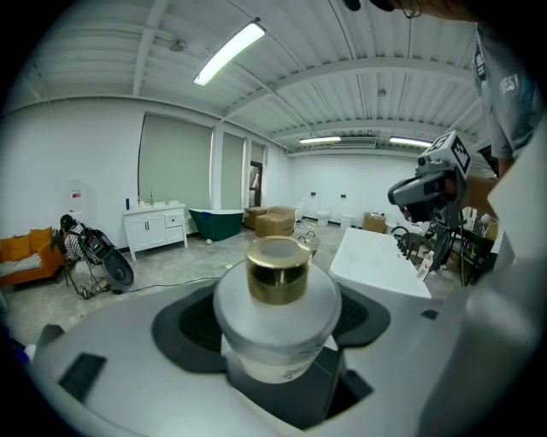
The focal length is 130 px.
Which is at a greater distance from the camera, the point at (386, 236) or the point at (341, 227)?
point at (341, 227)
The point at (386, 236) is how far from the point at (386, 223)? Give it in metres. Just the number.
2.15
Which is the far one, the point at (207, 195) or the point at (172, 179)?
point at (207, 195)
